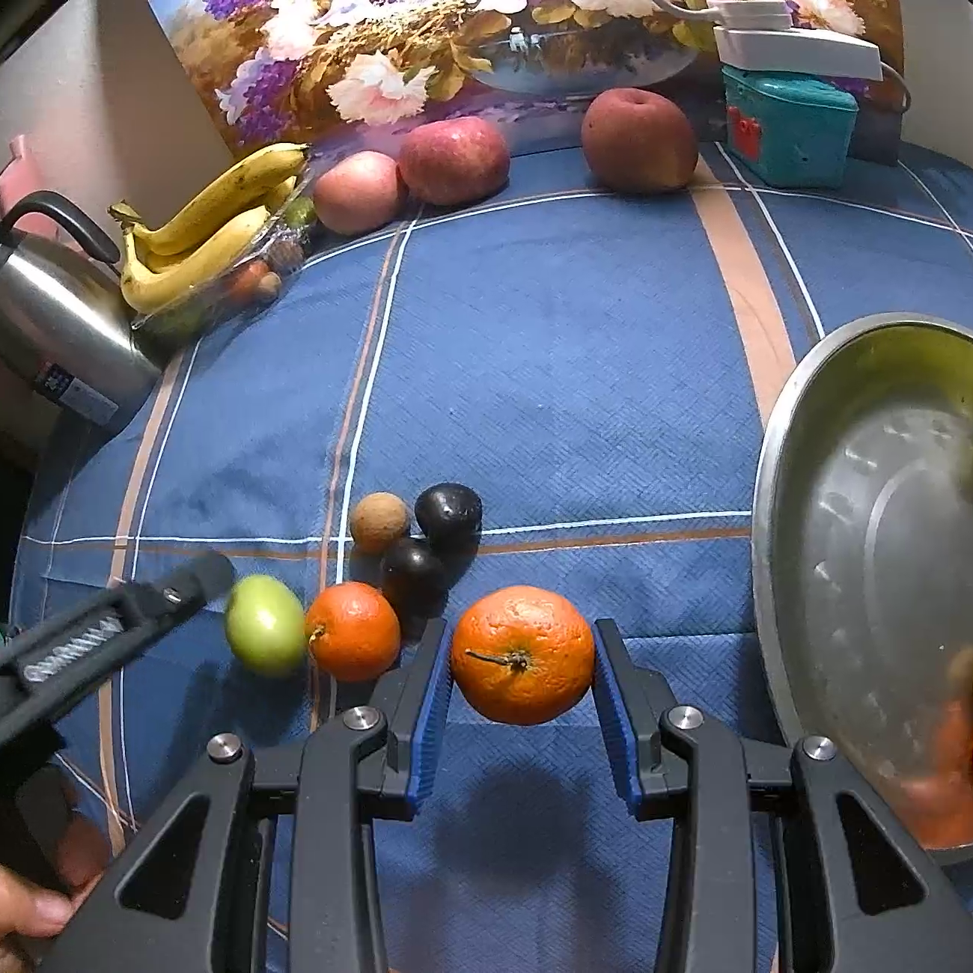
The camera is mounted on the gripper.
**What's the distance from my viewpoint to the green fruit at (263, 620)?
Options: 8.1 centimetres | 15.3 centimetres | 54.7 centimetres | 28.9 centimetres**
15.3 centimetres

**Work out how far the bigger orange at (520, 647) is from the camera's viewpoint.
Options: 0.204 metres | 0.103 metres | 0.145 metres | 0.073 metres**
0.103 metres

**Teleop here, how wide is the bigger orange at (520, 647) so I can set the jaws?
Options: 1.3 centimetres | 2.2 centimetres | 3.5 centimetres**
3.5 centimetres

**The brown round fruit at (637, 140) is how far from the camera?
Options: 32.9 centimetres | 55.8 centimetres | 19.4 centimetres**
19.4 centimetres

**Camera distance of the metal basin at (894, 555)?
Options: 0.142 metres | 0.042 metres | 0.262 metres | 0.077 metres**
0.142 metres

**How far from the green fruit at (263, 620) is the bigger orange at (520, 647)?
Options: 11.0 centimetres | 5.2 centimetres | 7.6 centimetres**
11.0 centimetres

